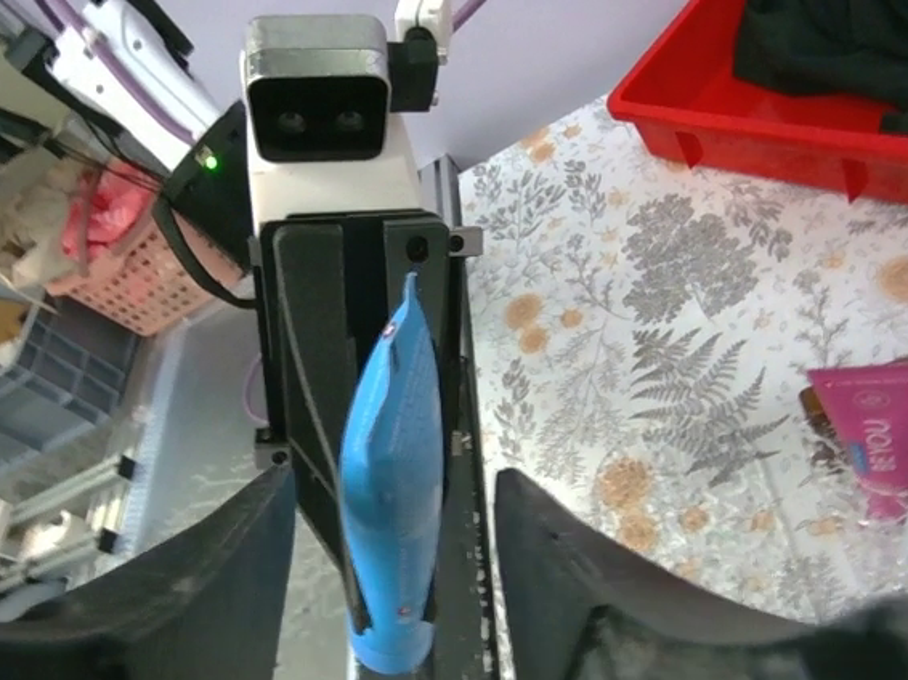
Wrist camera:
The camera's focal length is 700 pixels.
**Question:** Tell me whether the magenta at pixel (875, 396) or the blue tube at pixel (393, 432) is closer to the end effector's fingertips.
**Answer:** blue tube

